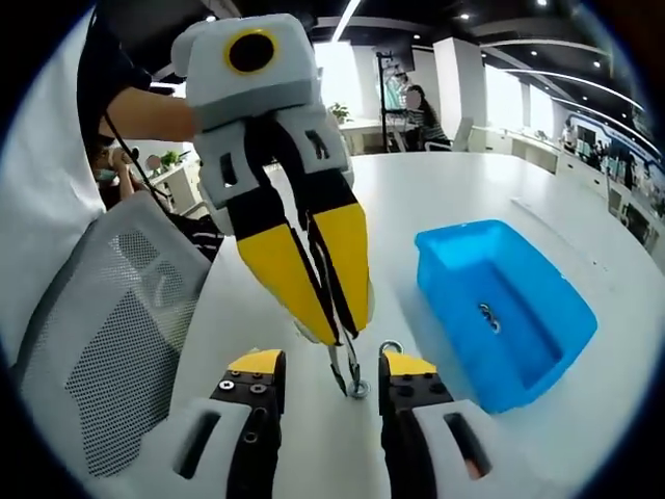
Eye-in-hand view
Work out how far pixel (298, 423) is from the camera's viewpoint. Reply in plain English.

Along the camera's viewing axis, pixel (298, 423) is 0.117 meters out.

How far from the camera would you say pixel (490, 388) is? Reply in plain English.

Seen from the camera, pixel (490, 388) lies at a depth of 0.094 meters.

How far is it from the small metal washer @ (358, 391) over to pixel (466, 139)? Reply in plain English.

The Euclidean distance from the small metal washer @ (358, 391) to pixel (466, 139) measures 2.387 meters.

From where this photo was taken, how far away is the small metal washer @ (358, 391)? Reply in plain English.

The distance between the camera and the small metal washer @ (358, 391) comes out to 0.134 meters.

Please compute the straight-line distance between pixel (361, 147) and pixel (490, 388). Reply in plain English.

The estimated distance from pixel (490, 388) to pixel (361, 147) is 3.056 meters.

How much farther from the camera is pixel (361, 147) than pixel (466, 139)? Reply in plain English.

Relative to the camera, pixel (361, 147) is deeper than pixel (466, 139) by 1.025 meters.

